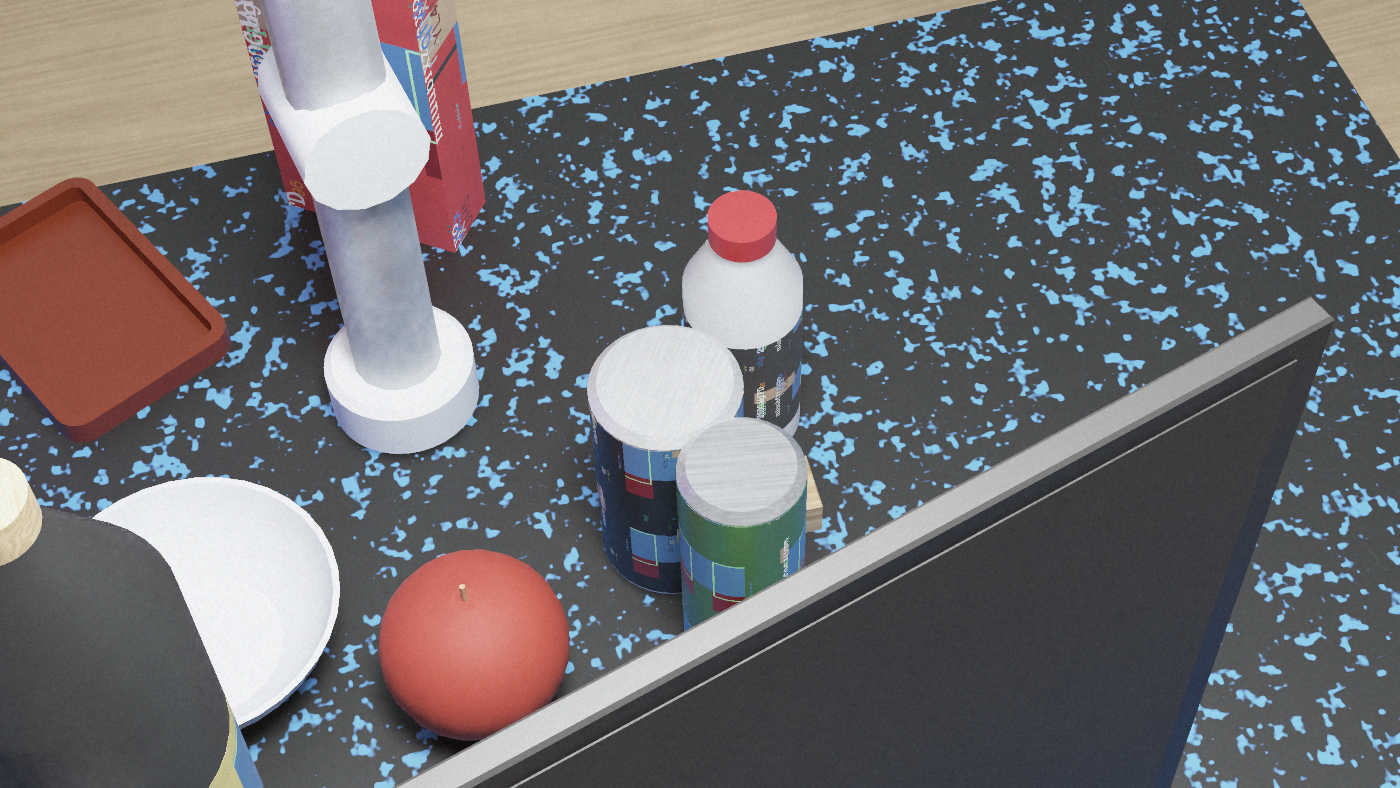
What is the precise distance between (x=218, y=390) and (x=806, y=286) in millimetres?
298

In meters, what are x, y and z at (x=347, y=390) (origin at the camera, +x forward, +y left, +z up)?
(0.999, 0.166, 0.002)

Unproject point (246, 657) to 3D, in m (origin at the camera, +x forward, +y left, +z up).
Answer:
(0.950, 0.203, -0.118)

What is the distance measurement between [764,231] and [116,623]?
0.348m

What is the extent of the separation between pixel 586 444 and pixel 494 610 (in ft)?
0.517

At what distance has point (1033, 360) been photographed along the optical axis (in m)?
1.044

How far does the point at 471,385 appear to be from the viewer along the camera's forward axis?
101.5 cm

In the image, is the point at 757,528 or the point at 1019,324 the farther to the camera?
the point at 1019,324

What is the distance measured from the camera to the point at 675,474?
887mm

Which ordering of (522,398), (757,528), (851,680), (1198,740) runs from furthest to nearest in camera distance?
1. (522,398)
2. (1198,740)
3. (757,528)
4. (851,680)

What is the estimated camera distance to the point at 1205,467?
0.486 m

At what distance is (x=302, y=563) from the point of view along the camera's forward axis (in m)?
0.957

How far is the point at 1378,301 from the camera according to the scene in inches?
41.79

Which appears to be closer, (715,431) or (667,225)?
(715,431)

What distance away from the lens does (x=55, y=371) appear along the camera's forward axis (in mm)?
1050

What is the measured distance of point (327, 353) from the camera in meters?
1.016

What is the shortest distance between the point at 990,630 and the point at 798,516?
368 mm

